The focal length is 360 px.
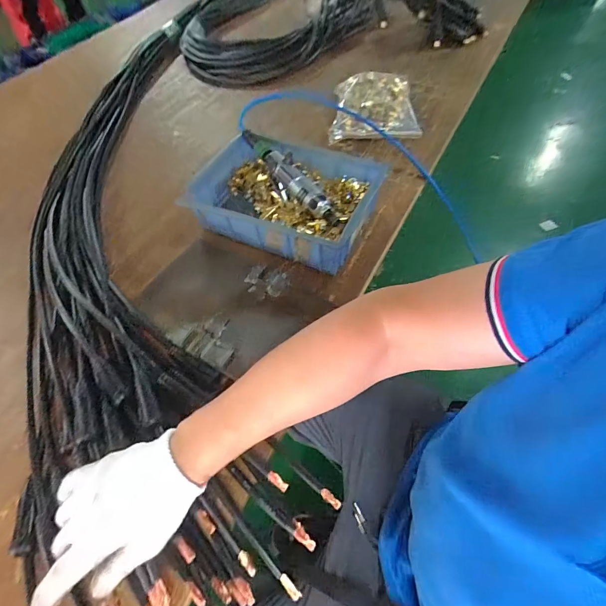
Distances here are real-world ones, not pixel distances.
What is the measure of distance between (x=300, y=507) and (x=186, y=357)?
32.6 centimetres

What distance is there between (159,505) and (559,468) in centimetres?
33.7

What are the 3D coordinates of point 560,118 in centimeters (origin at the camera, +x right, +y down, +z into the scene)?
(145.9, -104.4, 201.7)

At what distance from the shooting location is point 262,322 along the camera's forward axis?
0.522 metres

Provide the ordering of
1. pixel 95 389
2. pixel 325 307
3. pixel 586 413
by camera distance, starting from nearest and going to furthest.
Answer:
pixel 586 413, pixel 95 389, pixel 325 307

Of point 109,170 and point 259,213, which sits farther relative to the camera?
point 109,170

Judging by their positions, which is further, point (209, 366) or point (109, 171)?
point (109, 171)

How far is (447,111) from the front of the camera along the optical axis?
0.867m

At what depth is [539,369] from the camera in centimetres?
25.9

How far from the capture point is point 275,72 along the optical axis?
3.109ft

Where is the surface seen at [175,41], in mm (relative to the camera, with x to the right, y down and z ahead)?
(-374, -765, 1041)

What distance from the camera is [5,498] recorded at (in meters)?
0.425

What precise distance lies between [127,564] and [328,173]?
0.599 metres

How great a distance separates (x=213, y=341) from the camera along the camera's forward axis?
49.9cm

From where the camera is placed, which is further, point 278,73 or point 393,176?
point 278,73

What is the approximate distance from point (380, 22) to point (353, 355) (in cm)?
113.9

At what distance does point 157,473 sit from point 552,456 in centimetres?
33.9

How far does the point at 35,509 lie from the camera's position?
1.276 ft

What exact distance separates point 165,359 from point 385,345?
30.3 centimetres

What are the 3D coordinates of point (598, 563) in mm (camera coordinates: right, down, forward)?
(165, 146, 199)

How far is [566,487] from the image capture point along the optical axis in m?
0.224

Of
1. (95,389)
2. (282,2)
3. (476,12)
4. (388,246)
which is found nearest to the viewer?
(95,389)

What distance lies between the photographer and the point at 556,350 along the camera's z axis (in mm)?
250
